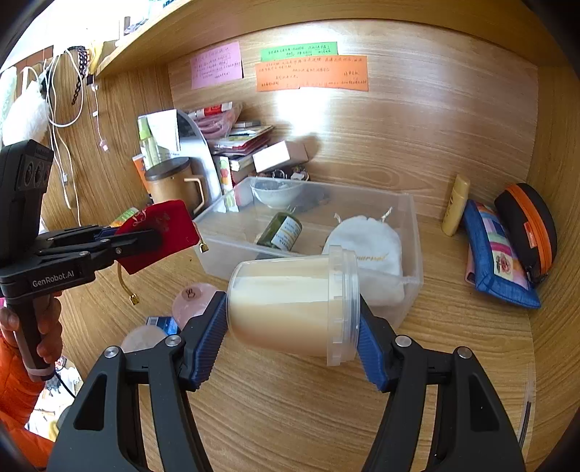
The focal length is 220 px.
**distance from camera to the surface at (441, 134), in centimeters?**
Around 26.5 cm

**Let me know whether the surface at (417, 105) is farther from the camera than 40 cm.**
Nope

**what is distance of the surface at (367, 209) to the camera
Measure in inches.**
Around 11.9 in

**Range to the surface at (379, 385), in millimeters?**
Around 60 mm

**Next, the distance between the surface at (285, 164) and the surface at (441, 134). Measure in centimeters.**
Around 27.3 cm

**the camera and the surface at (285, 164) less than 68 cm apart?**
Yep

